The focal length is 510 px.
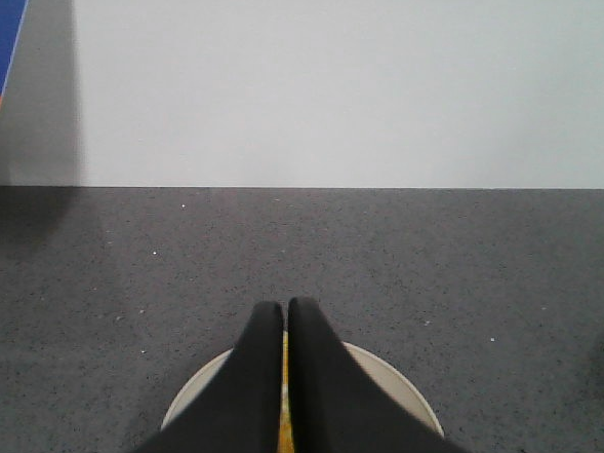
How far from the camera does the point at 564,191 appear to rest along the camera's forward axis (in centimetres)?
72.0

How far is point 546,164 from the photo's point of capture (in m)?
0.714

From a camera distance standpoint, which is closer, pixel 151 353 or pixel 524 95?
pixel 151 353

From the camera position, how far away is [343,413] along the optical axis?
0.225 ft

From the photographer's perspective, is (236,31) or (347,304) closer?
(347,304)

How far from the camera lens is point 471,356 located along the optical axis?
451 millimetres

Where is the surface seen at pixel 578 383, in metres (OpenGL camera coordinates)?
(0.225, -0.127, -0.428)

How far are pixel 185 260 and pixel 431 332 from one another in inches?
10.59

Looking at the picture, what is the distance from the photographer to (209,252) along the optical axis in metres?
0.574

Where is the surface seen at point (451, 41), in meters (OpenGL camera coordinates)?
(0.179, 0.222, -0.609)

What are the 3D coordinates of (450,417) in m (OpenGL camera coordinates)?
(0.114, -0.146, -0.401)

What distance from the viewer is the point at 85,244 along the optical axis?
0.579 meters

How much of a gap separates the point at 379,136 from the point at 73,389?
18.37 inches

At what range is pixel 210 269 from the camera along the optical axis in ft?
1.794

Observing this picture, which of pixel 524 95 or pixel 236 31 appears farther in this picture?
pixel 524 95

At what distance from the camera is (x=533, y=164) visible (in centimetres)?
71.3

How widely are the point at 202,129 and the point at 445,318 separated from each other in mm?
381

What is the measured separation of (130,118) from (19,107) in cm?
13.8

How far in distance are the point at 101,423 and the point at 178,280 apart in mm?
172

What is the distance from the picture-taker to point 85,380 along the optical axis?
418mm

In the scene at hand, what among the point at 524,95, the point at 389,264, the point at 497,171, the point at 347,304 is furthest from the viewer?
the point at 497,171

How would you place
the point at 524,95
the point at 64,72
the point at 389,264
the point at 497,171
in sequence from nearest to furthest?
the point at 389,264, the point at 64,72, the point at 524,95, the point at 497,171

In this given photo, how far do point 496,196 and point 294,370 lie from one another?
2.176 ft
